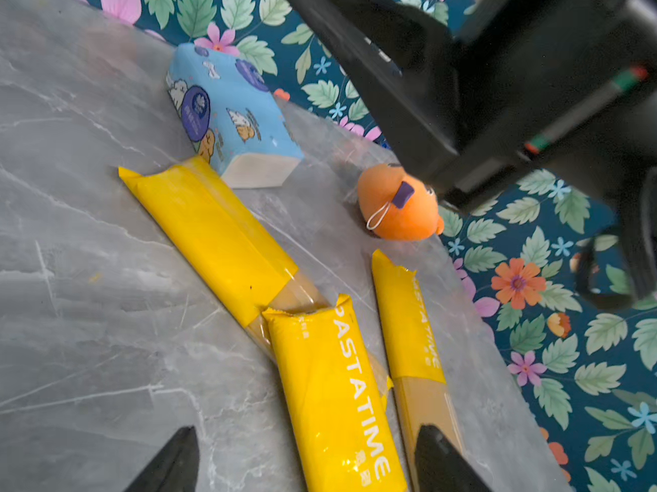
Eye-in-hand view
The actual distance between point (124,189) and the blue tissue pack at pixel (231,113) is close to 0.119 m.
In this image, the depth of the blue tissue pack at pixel (231,113) is roughly 0.325 m.
The camera's distance to point (196,52) is greater than its distance to point (57,488) by 0.179 m.
Checking point (570,468) against point (350,266), the farther from the camera turns out to be point (570,468).
Behind point (226,192), at a greater camera distance, sits point (371,289), by 0.126 m.
The depth of point (124,189) is 0.272 m.
Going straight from point (196,52) to point (226,192) covers 0.146 m.
Point (350,266) lies at a distance from point (57,488) of about 0.331 m.
